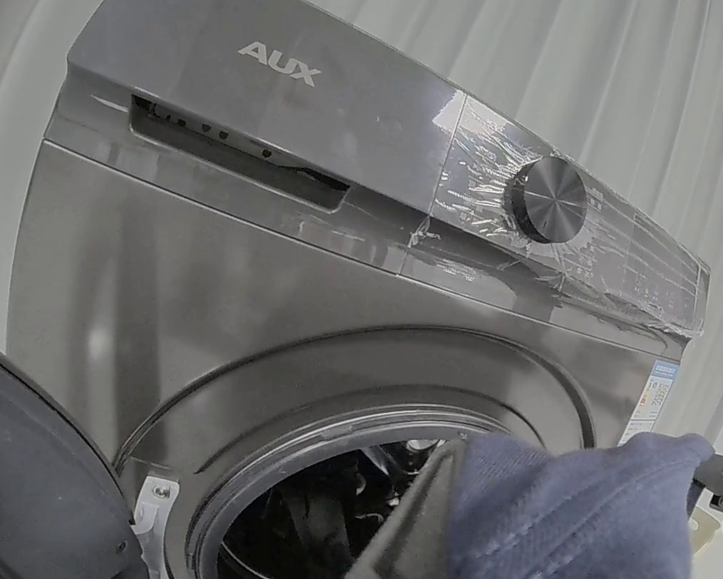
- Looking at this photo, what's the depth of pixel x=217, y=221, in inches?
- roughly 7.8 inches
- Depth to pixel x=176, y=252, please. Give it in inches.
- roughly 7.8 inches
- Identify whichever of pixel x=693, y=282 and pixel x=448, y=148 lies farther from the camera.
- pixel x=693, y=282
